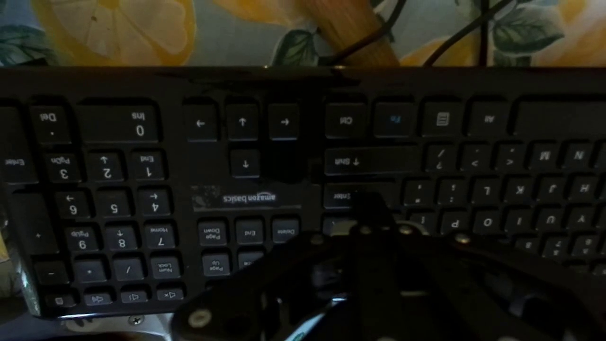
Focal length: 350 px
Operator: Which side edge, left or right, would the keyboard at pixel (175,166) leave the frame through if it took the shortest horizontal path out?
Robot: left
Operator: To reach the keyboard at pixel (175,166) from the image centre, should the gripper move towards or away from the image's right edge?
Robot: away from
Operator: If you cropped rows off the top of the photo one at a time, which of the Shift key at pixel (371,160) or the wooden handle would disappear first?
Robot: the wooden handle
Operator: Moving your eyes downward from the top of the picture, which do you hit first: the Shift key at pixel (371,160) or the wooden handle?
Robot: the wooden handle
